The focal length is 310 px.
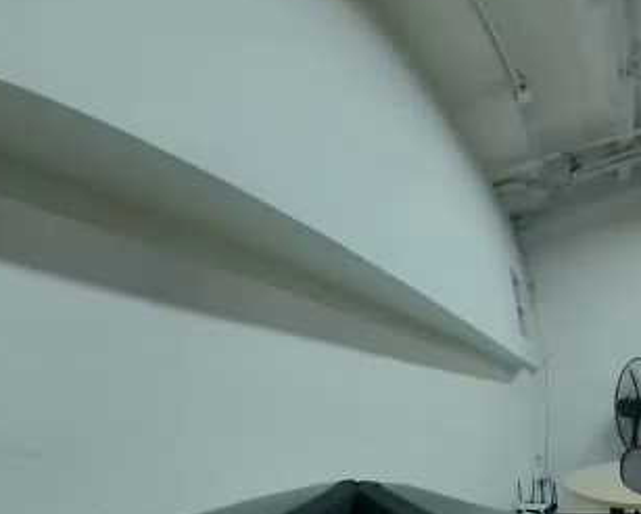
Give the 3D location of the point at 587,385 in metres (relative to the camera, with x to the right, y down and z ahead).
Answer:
(2.400, 1.028, 2.093)

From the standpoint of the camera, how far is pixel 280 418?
573 mm

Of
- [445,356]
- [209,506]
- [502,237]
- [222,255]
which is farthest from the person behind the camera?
[502,237]

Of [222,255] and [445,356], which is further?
[445,356]

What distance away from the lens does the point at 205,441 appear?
0.451 metres

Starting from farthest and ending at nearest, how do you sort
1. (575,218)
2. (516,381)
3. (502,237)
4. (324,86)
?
(575,218) → (502,237) → (516,381) → (324,86)

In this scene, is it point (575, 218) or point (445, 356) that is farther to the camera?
point (575, 218)

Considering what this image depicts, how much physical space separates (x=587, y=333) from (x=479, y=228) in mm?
1906

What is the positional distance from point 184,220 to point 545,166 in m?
3.156

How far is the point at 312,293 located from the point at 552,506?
83.95 inches

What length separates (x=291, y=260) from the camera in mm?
688

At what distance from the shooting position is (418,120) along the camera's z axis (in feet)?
4.507

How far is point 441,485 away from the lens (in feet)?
3.038

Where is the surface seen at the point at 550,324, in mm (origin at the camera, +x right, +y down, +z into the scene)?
(2271, 575, 2616)

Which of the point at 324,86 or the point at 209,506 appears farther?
the point at 324,86

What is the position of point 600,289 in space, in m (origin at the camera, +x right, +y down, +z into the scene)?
(2.750, 0.176, 2.464)

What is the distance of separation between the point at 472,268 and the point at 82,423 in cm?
146.7

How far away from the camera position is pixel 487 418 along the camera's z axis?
56.85 inches

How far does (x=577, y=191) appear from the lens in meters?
3.058

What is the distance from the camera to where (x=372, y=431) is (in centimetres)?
75.6

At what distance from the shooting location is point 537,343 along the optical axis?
2552 millimetres

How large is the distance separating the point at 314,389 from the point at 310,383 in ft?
0.062

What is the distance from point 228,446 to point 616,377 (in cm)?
322.8
